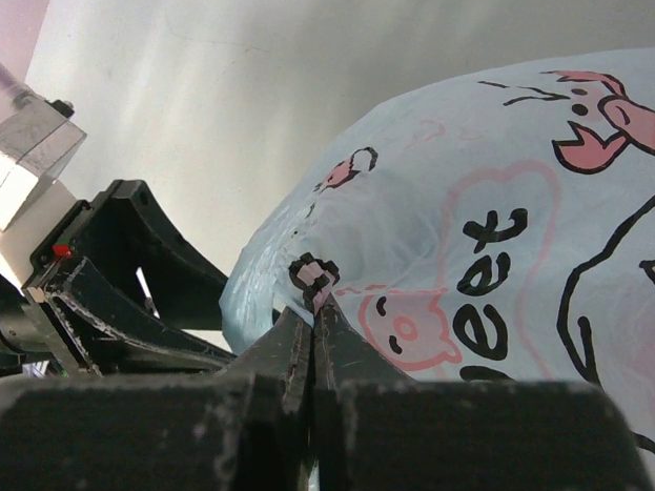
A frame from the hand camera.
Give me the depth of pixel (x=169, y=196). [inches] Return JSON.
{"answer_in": 19.6}
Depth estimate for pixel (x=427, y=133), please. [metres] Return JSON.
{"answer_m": 0.181}
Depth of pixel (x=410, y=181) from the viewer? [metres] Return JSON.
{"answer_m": 0.167}
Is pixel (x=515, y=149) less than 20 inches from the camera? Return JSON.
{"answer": true}
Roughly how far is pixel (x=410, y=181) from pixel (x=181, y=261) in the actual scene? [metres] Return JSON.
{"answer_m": 0.144}
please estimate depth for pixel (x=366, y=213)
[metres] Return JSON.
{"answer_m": 0.154}
